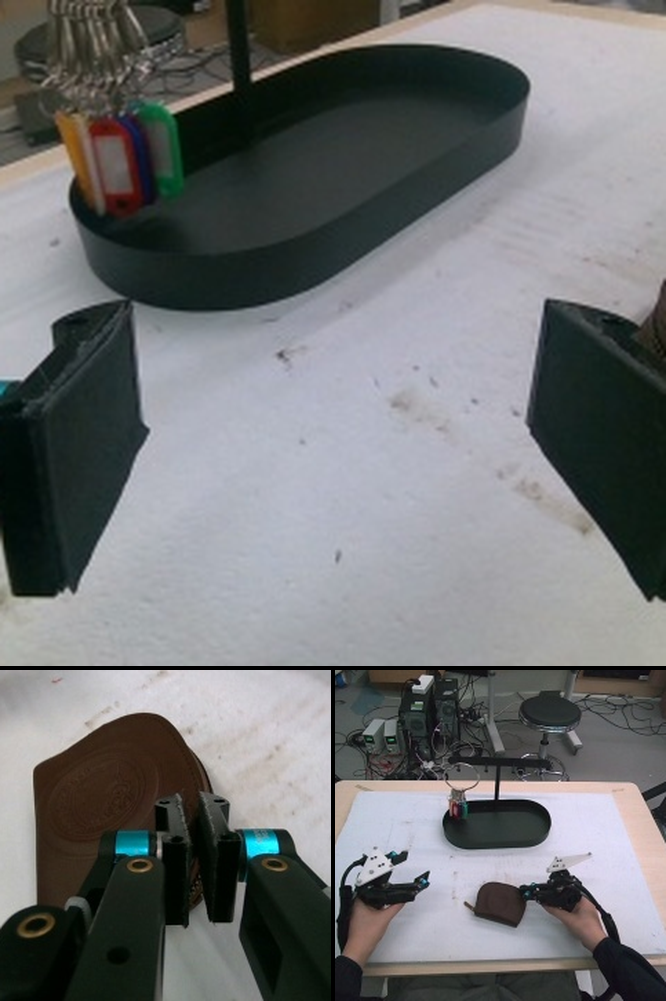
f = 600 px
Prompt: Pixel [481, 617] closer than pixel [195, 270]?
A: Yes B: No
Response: A: Yes

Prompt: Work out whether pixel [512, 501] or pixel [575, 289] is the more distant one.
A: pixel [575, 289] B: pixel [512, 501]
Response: A: pixel [575, 289]

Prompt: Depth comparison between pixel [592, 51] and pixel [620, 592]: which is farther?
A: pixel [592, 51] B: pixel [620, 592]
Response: A: pixel [592, 51]

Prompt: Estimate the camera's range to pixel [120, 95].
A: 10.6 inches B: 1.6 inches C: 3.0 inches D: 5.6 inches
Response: A: 10.6 inches

